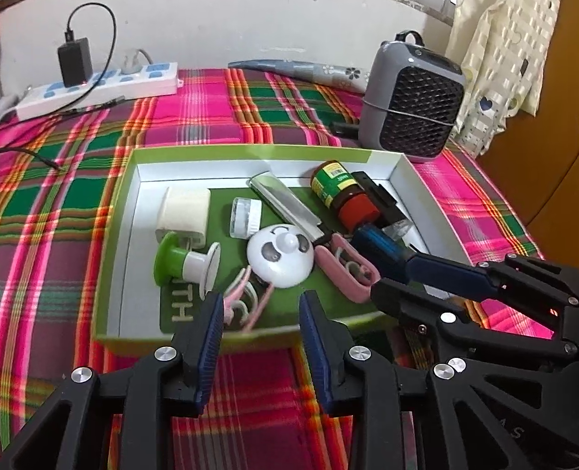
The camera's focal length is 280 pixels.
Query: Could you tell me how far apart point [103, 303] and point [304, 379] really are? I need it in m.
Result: 0.116 meters
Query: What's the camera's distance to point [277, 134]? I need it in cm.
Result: 28.2 centimeters
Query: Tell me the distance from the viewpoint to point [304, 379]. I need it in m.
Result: 0.146 meters
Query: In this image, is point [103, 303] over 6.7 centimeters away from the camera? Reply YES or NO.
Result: YES
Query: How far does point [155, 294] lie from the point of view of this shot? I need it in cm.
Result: 15.7 centimeters
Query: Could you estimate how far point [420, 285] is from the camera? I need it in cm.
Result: 18.7 centimeters
